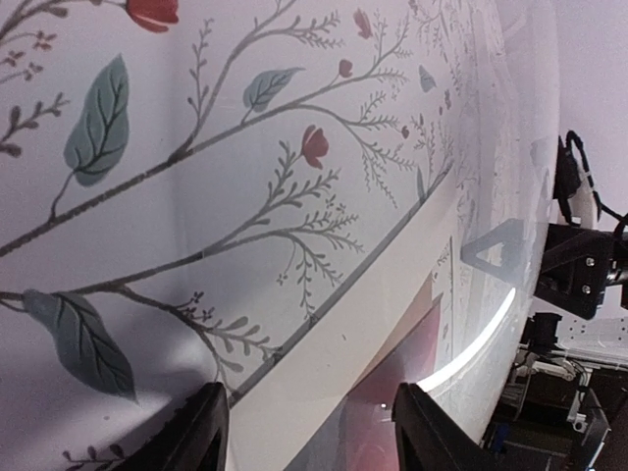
Roughly how far is the point at (557, 14) from the point at (562, 363) in the actual scene?
Around 141.1 centimetres.
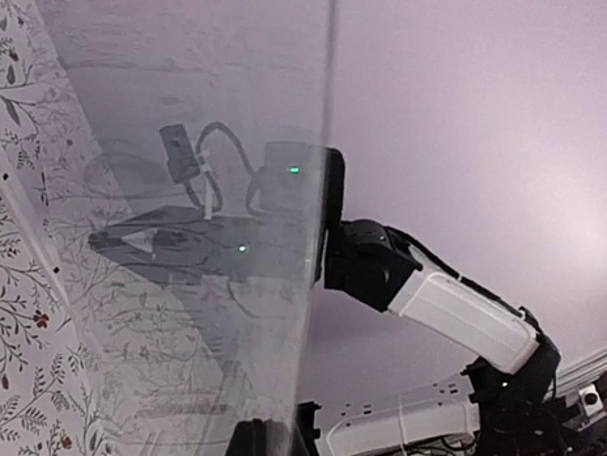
Roughly how far is the point at (68, 254) from the point at (28, 184) in the actual scene?
Around 8.8 centimetres.
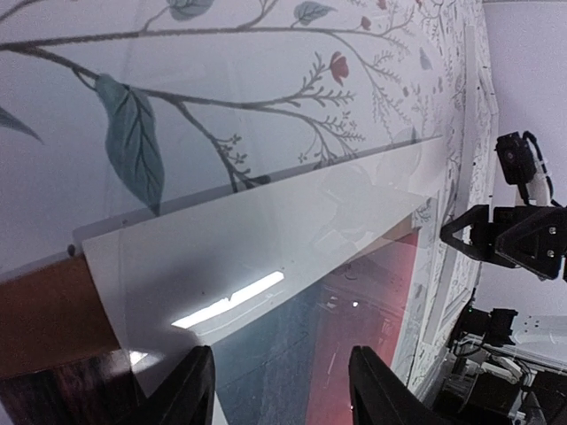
Roughly how far is the point at (318, 361) from the point at (159, 146) in the actual scene?
Around 13.9 centimetres.
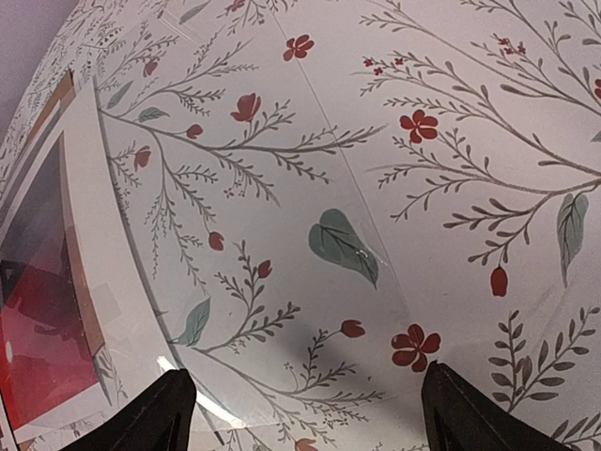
Roughly how far is the point at (141, 146) from the point at (208, 431) in the actual scene?
Around 16.1 centimetres.
